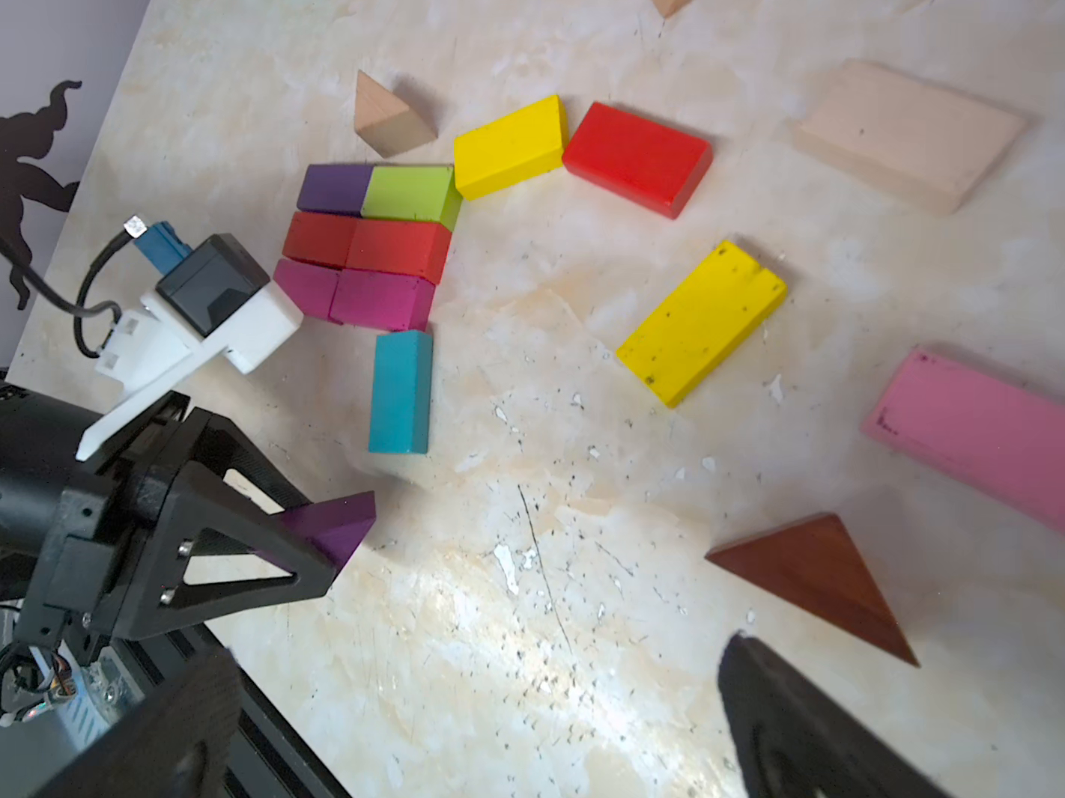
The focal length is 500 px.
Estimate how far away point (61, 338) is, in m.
0.519
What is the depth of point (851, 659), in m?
0.175
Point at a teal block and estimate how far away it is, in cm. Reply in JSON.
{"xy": [401, 349], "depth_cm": 27.9}
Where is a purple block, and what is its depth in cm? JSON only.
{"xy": [332, 192], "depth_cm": 33.4}
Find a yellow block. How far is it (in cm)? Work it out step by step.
Position in the image: (731, 293)
Edge pixels: (673, 292), (731, 350)
Span in the image = sqrt((731 - 673)^2 + (350 - 292)^2) = 82 px
Physical span: about 3.3 cm
Distance from the camera = focal length * physical span / span in the image = 500 * 3.3 / 82 = 20.1 cm
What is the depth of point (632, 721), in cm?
20.3
